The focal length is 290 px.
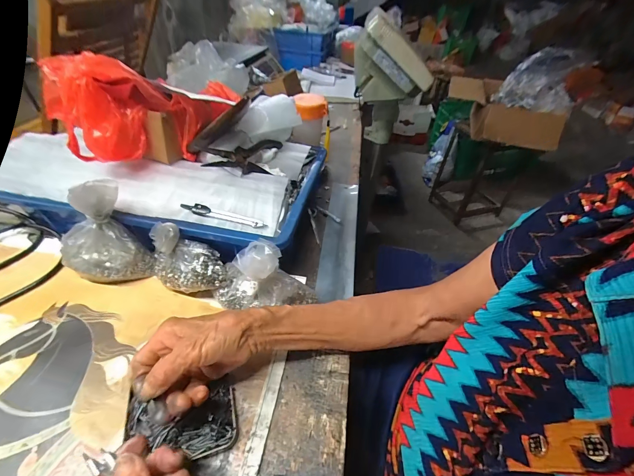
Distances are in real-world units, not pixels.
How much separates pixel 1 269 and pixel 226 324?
15.34 inches

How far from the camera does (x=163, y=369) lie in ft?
0.78

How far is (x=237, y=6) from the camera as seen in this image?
187.7 centimetres

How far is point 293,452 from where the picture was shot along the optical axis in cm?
26.7

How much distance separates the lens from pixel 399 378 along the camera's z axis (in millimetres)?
379

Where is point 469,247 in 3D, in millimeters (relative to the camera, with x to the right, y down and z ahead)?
(755, 48, 1439)

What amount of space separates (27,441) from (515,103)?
164.2 cm

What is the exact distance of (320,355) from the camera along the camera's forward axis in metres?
0.34

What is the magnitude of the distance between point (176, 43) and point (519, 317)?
2.16 metres

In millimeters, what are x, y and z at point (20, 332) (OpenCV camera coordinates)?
(-348, 110, 340)

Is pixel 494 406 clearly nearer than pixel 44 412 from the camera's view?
Yes

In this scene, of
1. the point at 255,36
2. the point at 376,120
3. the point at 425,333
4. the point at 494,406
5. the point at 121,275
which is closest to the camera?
the point at 494,406

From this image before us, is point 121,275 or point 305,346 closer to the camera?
point 305,346

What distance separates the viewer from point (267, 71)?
4.454 feet

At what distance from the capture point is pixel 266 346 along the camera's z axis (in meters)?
0.28

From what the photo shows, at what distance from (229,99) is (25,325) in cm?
45.7

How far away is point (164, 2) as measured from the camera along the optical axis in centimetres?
153.8

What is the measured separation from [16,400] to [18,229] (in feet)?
0.99

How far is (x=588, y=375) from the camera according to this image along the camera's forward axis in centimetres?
16.7

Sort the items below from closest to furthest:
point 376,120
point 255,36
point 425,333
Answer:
point 425,333 < point 376,120 < point 255,36

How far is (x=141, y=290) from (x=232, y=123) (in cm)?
26.8

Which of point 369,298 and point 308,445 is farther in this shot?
point 369,298

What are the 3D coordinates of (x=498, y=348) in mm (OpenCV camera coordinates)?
(154, 94, 247)
